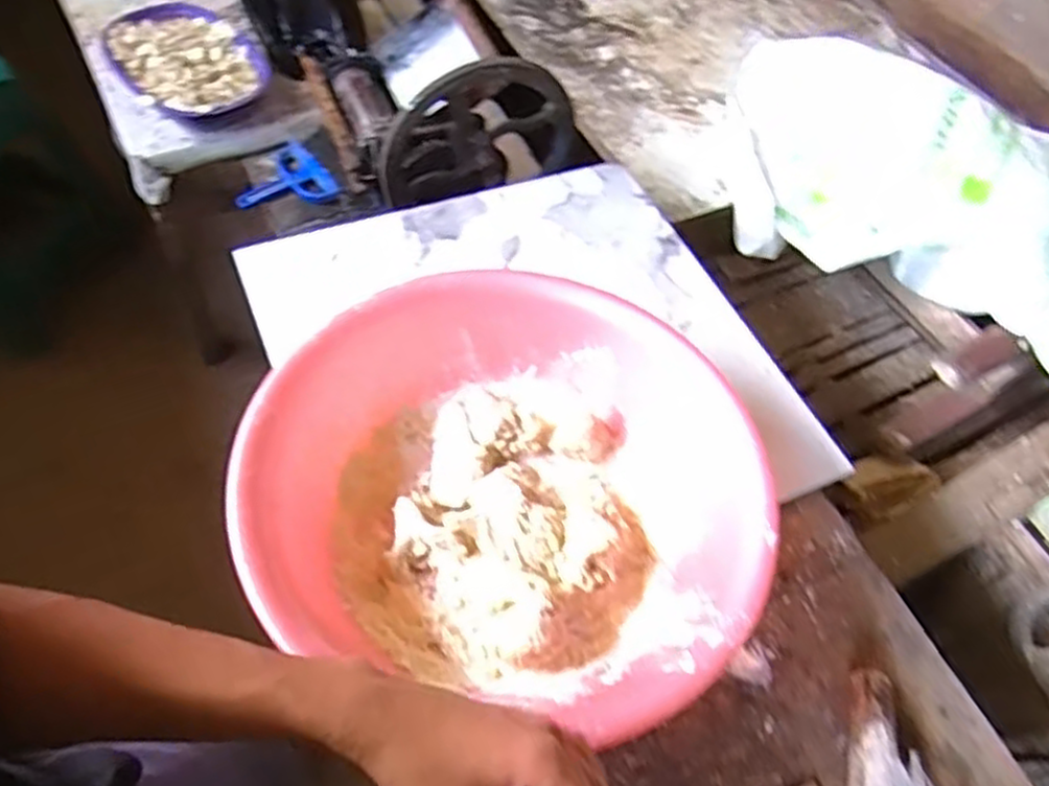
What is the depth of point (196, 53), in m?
1.31
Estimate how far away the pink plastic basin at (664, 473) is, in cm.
66.8
